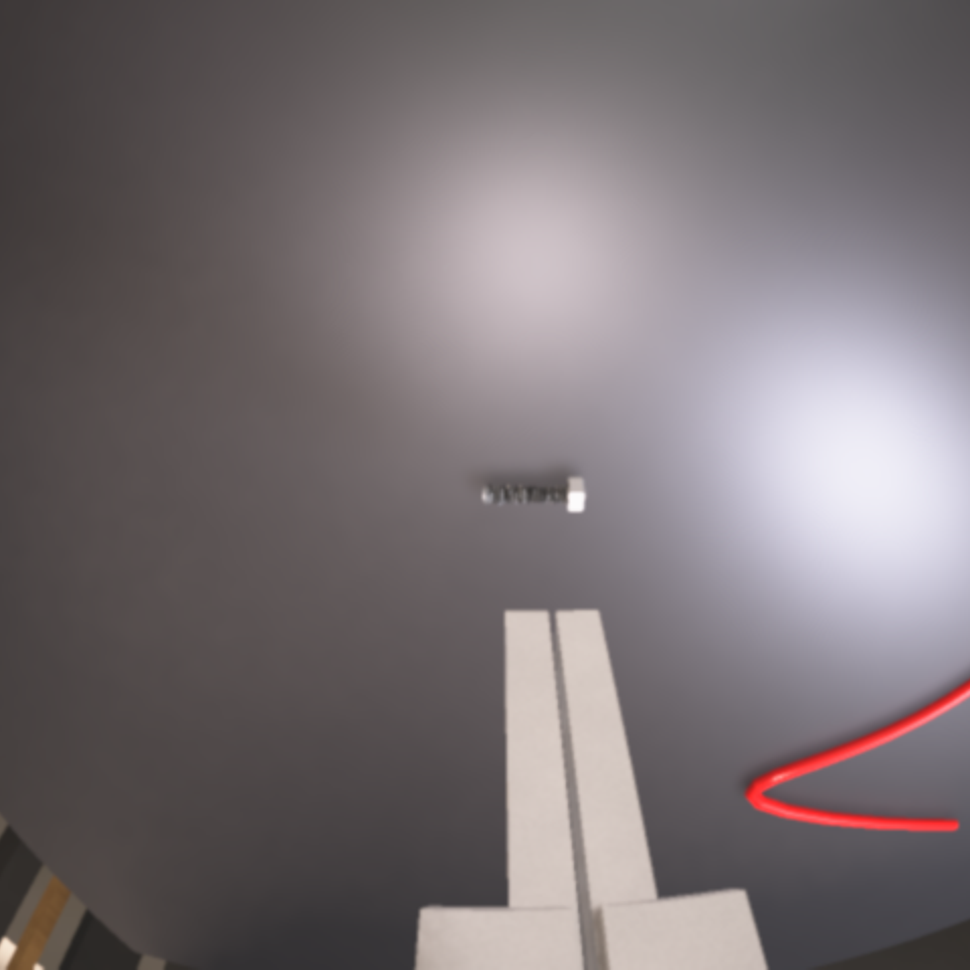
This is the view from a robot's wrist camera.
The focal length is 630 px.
1. gripper pushed 1.7 inches where it points... still short of the bolt? Write 1 for yes and 0 for no.
1
2. How far do the fingertips need to slide left or right to match up with the point at (682,451)?
1.7 inches to the right
3. Robot, how far forward along the gripper's pointing direction is the point at (682,451) from your fingertips?
Approximately 2.4 inches
4. Does the point at (87,653) lie left or right of the jaws?
Left
5. how far ahead along the gripper direction is the point at (87,653)
Approximately 2.9 inches
